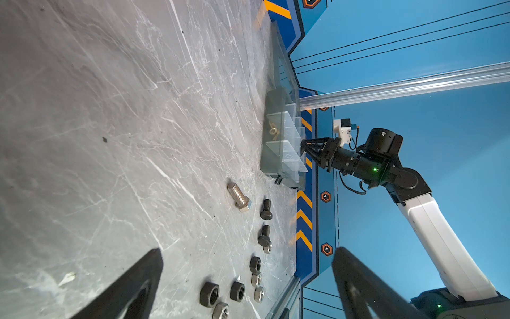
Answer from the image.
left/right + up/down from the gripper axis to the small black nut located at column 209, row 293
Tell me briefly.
Slide 4.6 cm left and 15.2 cm down.
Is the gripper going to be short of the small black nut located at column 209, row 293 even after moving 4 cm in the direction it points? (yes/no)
Yes
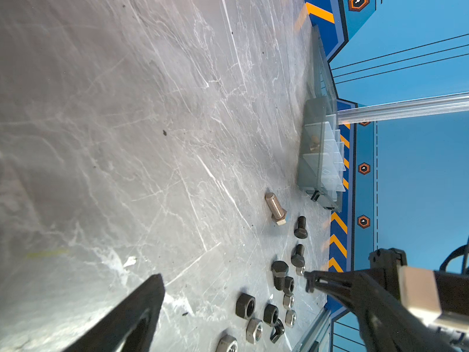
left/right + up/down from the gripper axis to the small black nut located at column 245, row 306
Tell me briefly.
Slide 1.4 cm left and 14.6 cm down.
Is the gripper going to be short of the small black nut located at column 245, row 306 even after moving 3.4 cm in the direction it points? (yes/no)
Yes
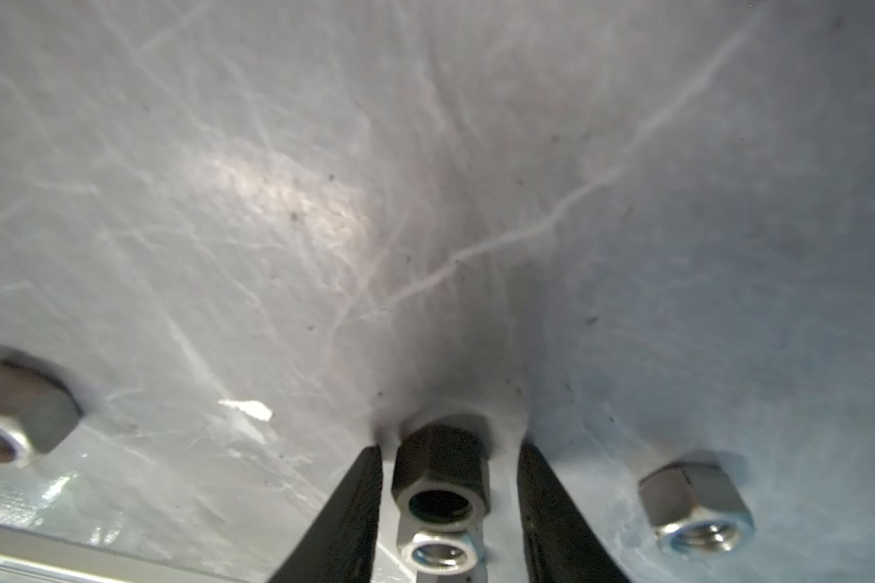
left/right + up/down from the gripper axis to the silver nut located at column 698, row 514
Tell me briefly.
Slide 6.4 cm right and 0.3 cm down.
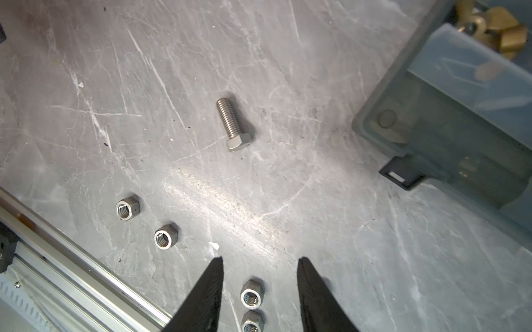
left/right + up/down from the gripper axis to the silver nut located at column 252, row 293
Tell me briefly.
Slide 0.7 cm left and 13.7 cm down.
